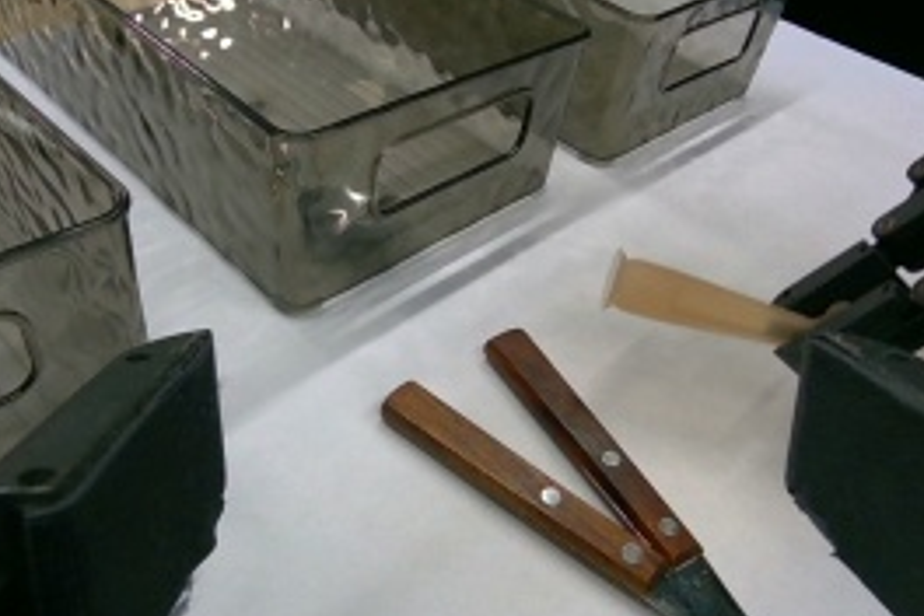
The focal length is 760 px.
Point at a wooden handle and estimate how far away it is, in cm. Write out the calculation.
Pixel: (418, 414)
Endpoints: (392, 397), (652, 581)
Apparent span = sqrt((652 - 392)**2 + (581 - 397)**2) = 319 px
Real span ~ 9.5 cm
Distance from the camera = focal length * real span / apparent span = 760 * 9.5 / 319 = 22.6 cm
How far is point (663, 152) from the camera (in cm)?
39.5
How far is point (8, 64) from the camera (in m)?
0.377
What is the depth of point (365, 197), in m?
0.264
